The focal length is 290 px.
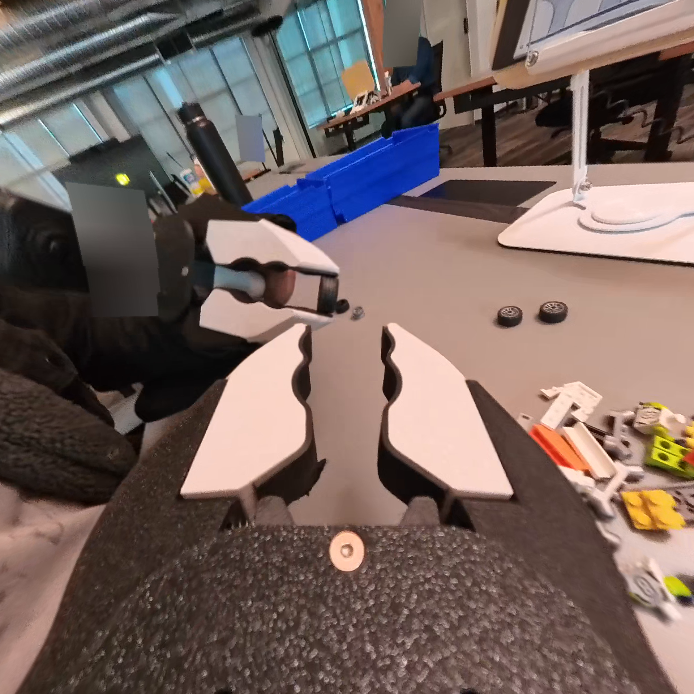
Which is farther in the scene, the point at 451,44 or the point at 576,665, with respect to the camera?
the point at 451,44

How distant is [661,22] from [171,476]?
0.413 m

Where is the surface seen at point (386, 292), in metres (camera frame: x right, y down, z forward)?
(0.054, -0.074, 0.394)

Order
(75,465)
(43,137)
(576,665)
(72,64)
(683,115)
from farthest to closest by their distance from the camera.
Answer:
(43,137), (72,64), (683,115), (75,465), (576,665)

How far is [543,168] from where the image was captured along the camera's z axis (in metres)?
0.521

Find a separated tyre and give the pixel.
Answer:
(341, 306)

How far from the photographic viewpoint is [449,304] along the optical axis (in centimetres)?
32.9

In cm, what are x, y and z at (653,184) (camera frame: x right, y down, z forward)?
(37.2, -19.7, 35.4)

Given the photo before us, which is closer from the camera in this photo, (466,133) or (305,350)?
(305,350)

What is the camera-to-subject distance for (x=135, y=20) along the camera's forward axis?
13.264 feet

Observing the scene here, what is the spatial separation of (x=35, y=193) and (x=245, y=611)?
714.8 centimetres

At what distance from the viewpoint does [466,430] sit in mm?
76

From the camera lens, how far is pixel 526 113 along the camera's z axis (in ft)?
12.914

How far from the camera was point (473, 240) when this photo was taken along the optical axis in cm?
41.9

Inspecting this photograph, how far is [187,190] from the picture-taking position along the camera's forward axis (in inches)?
115.38

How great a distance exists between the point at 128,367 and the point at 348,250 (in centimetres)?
39.8

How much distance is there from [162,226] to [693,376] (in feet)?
1.188

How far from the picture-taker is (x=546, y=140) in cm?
283.0
